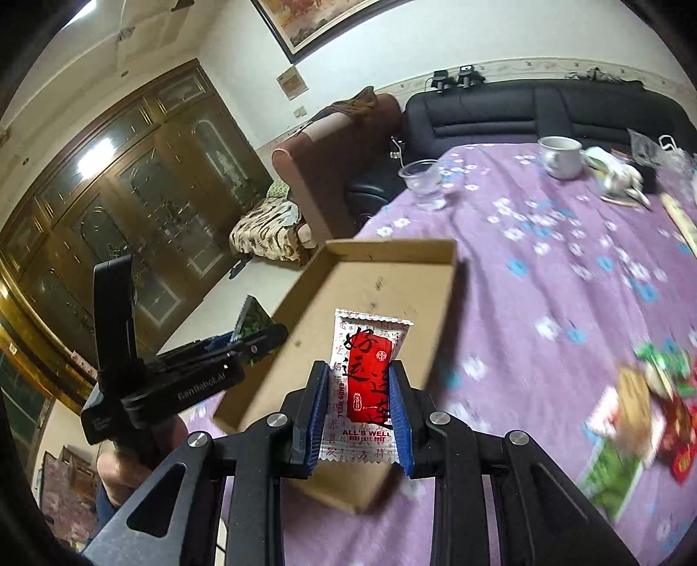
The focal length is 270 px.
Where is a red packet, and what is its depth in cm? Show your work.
Location: (369, 358)
Endpoints: (367, 423), (370, 329)
Span in the image = √((370 - 367)² + (423 - 329)²) = 94 px
True span ≈ 4.4 cm
Depth = focal length · true span / span in the image = 270 · 4.4 / 94 = 12.6 cm
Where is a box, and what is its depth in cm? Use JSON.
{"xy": [388, 277], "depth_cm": 35.7}
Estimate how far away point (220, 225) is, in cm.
277.3
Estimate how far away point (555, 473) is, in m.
0.04
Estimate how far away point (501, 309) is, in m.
0.25
